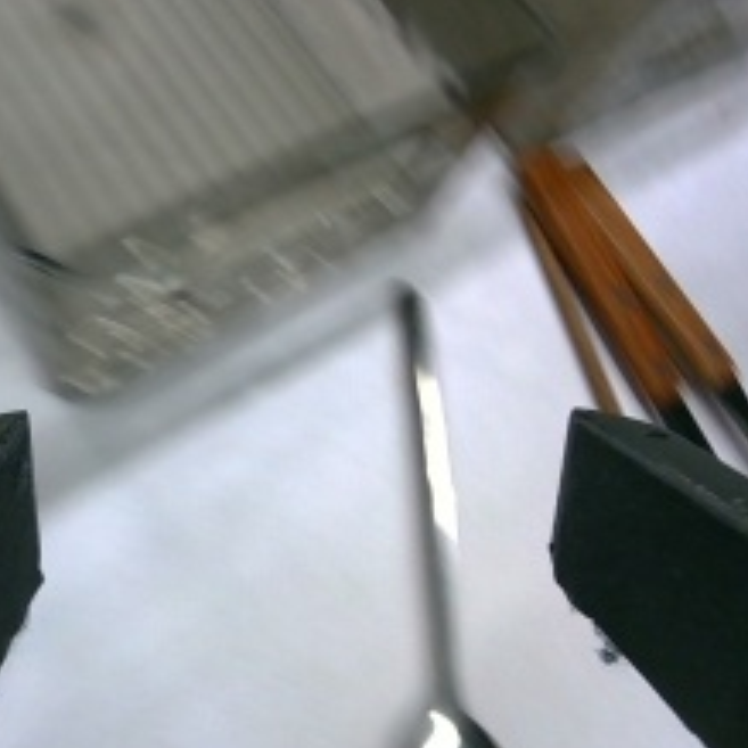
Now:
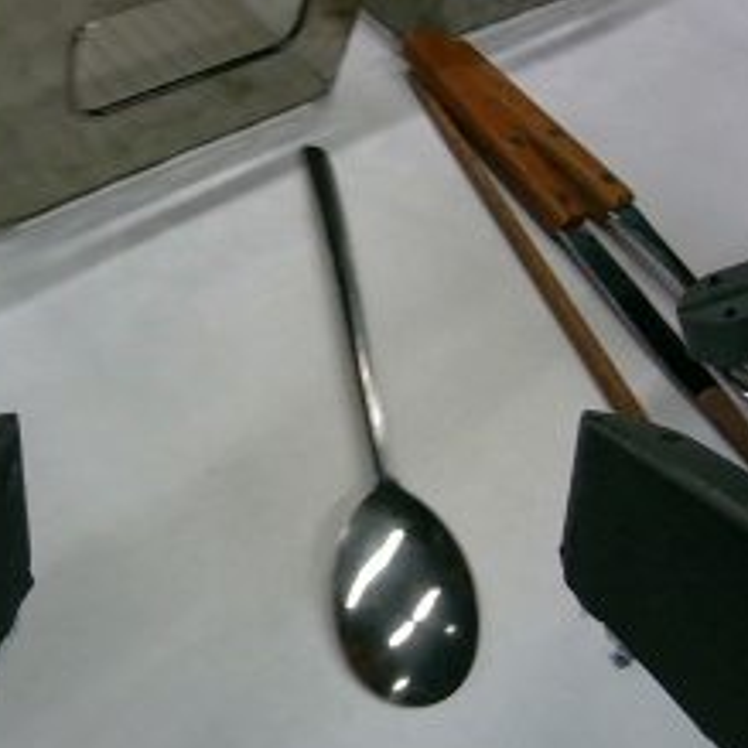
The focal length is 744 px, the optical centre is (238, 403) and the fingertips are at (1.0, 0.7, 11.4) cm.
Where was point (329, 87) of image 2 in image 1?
[427, 201]
